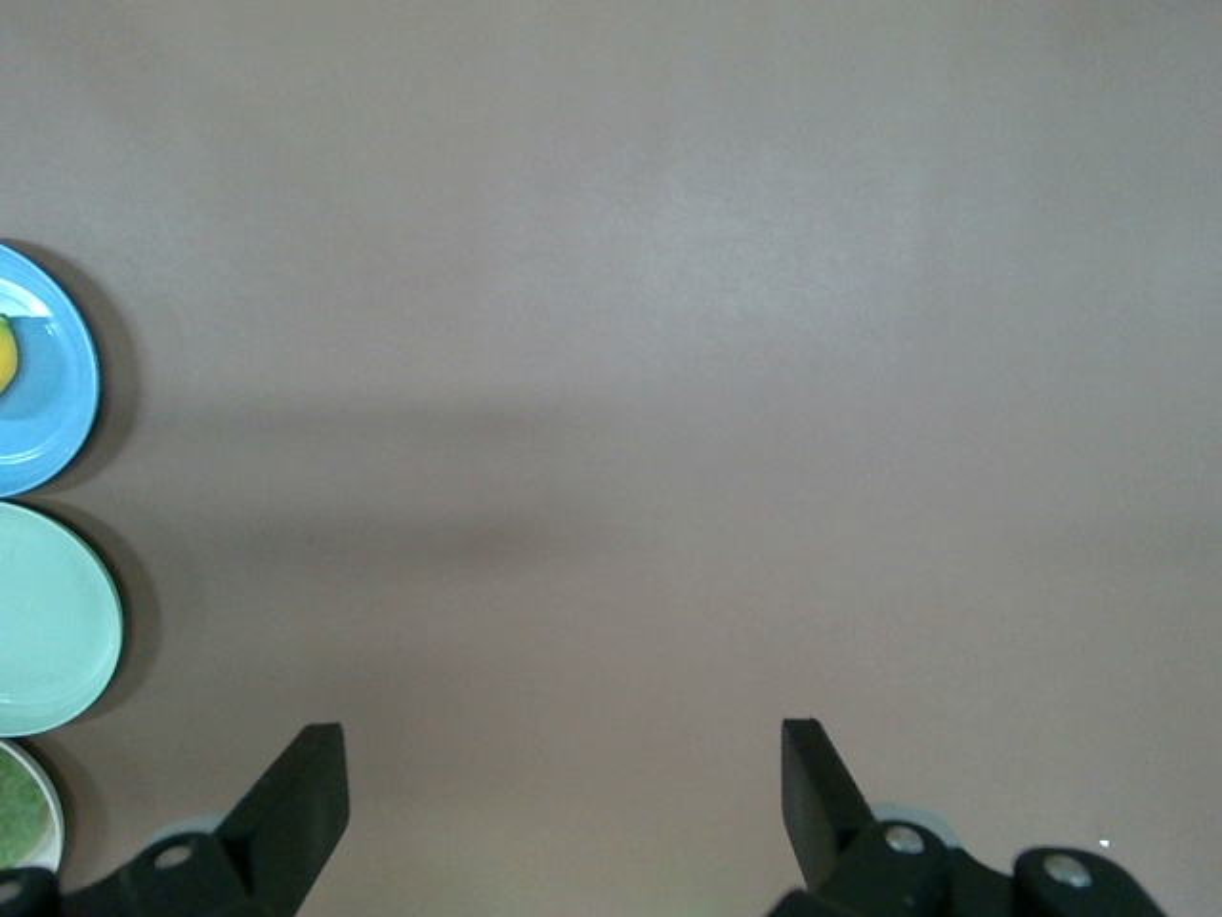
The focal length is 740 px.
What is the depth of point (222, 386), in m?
0.57
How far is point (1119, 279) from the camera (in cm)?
57.0
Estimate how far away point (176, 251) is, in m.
0.55
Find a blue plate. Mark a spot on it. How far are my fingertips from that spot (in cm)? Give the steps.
Where the fingertips would meet: at (567, 730), depth ≈ 16.4 cm
Blue plate: at (50, 394), depth ≈ 55.8 cm
Forward = object depth - fingertip depth = 55.8 - 16.4 = 39.4 cm
Right of the fingertips ≈ -42.0 cm
Down from the fingertips ≈ -11.1 cm
Distance = √(forward² + right² + down²) = √(39.4² + (-42.0)² + (-11.1)²) = 58.6 cm
